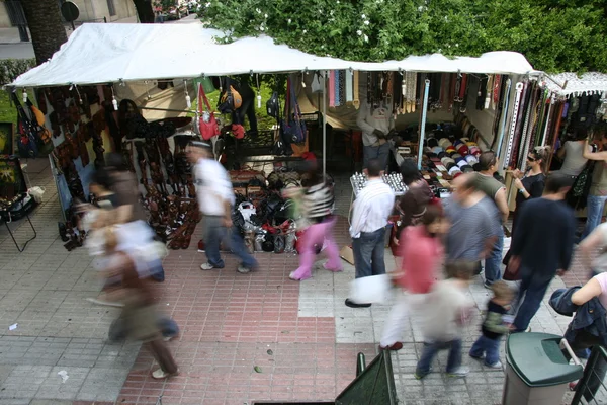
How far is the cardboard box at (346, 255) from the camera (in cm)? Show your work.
Edge pixels: (347, 245), (349, 264)
Physical size ≈ 27.2 cm
Size in pixels = sqrt((349 - 347)^2 + (264 - 245)^2) = 19 px
Focal length ≈ 480 px
Distance from the camera = focal length * physical size / size in pixels = 480 * 27.2 / 19 = 687.2 cm
